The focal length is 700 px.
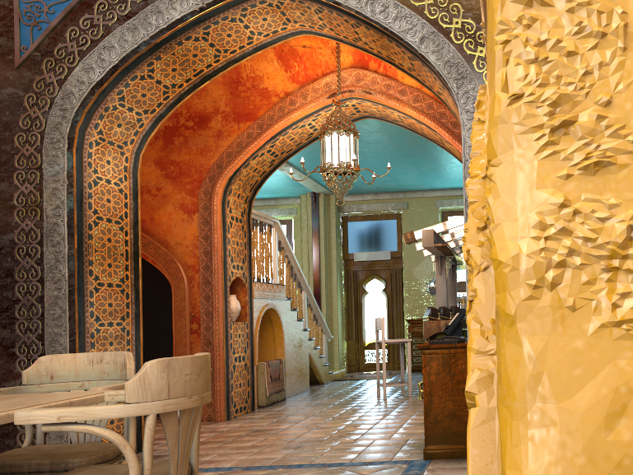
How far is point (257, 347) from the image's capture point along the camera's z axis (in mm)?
11229

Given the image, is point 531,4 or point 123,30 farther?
point 123,30

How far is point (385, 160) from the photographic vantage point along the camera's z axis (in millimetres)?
14121

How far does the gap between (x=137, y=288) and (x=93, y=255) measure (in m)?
0.83

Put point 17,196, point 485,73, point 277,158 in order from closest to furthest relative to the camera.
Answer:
point 485,73, point 17,196, point 277,158

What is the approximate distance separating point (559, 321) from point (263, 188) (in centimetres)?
1680

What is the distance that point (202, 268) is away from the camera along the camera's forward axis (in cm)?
1026

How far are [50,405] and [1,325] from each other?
14.5 feet

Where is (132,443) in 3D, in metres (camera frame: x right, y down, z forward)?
(-0.98, 1.15, 4.18)

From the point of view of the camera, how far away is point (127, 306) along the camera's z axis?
7925mm

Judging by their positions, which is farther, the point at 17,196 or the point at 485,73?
the point at 17,196

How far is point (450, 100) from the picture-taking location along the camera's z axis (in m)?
6.81

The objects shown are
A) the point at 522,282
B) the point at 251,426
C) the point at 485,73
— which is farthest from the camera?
the point at 251,426

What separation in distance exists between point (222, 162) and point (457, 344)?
529 cm

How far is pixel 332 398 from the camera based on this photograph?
39.4 ft

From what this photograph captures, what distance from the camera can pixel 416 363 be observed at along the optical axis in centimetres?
1647

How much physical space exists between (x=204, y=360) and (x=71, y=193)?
14.8 ft

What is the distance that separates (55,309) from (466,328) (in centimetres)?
770

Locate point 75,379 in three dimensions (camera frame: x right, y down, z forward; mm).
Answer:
(-1351, 836, 4476)

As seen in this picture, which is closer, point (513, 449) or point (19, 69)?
point (513, 449)

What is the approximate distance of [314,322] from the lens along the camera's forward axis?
14695 millimetres

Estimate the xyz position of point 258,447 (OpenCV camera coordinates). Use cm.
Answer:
(-58, 221, 759)

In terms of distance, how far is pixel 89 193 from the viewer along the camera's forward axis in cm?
744
